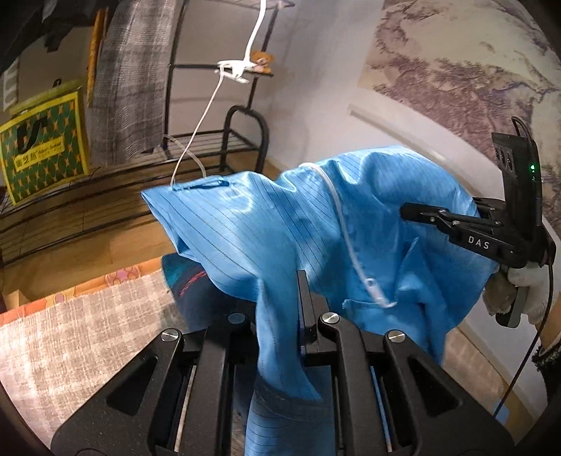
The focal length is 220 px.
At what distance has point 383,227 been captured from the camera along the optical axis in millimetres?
178

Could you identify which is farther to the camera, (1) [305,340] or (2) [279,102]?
(2) [279,102]

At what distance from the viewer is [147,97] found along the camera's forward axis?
0.41m

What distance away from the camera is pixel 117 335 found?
0.16m

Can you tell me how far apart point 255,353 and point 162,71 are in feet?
2.16

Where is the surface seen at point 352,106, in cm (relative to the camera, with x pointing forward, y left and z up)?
(85.4, -33.5, 53.9)

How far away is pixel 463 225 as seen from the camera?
0.408 ft

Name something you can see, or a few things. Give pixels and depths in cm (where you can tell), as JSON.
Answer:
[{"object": "white zipper", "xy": [353, 256], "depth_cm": 16.7}, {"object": "large blue pinstriped garment", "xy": [267, 232]}]

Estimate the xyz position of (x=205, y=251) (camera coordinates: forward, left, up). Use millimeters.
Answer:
(89, 32, -12)

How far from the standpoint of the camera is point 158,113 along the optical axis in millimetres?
491

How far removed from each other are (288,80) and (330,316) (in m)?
1.39

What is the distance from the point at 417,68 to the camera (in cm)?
53.9

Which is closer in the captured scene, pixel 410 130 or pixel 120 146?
pixel 120 146

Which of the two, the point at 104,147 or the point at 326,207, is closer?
the point at 326,207

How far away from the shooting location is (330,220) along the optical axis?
0.16 metres

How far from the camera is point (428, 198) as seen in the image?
16.5 centimetres

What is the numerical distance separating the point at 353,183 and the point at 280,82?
52.55 inches

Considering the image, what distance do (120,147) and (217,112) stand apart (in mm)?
830
